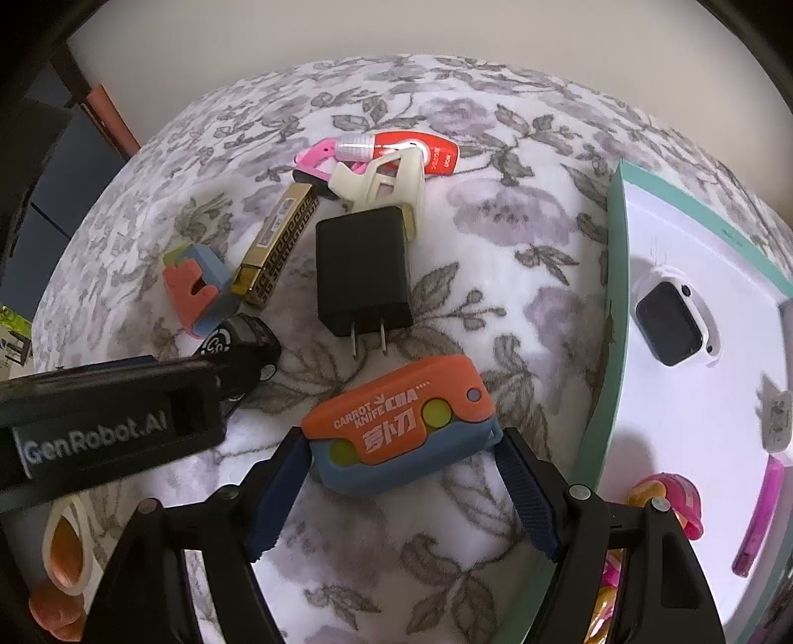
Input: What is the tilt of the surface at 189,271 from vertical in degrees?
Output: 86°.
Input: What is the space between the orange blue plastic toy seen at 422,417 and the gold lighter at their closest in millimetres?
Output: 73 millimetres.
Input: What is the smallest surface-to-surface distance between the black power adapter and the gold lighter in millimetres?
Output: 30 millimetres.
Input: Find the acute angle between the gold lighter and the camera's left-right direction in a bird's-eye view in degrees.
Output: 72°.
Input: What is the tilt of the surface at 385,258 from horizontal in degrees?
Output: 6°.
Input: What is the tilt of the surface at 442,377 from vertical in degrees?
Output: 88°.
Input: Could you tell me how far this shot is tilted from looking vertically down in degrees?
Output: 26°.
